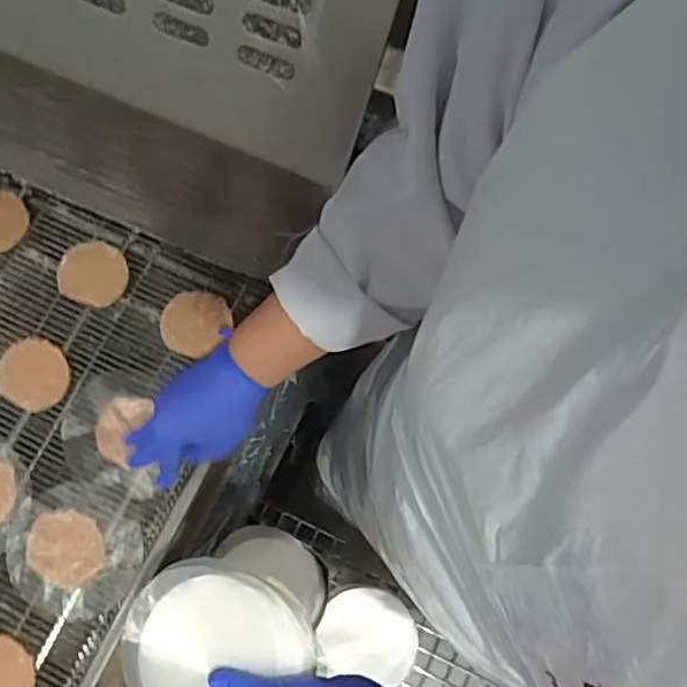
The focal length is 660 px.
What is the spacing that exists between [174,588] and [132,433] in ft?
0.52

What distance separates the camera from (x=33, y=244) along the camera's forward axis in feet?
2.13

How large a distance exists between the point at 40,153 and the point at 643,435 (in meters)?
0.55

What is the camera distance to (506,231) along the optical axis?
247 mm

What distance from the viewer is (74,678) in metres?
0.52

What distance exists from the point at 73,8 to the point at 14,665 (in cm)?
52.4

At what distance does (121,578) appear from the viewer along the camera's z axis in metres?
0.55

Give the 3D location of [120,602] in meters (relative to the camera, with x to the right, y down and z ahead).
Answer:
(-0.203, 0.235, 0.546)

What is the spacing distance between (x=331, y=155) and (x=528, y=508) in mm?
289

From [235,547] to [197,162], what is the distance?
0.45 metres

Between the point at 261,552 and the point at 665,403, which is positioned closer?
the point at 665,403

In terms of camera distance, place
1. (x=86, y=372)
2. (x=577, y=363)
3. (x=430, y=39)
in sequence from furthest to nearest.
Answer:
(x=86, y=372)
(x=430, y=39)
(x=577, y=363)

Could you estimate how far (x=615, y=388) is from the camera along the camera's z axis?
195 millimetres

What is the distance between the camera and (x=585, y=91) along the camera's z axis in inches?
8.54

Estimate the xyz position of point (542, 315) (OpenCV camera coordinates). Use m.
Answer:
(0.063, -0.007, 0.230)

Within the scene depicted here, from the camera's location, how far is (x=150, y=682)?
453mm

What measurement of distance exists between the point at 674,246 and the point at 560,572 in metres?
0.10

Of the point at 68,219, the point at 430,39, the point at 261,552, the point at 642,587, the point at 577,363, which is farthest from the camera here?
the point at 261,552

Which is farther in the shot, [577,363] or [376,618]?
[376,618]

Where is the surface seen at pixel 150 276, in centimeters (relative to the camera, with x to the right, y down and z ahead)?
(-19.9, -6.5, 65.5)

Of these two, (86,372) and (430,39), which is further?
(86,372)

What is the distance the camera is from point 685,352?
0.17 metres

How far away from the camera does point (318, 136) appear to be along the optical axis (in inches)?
17.41
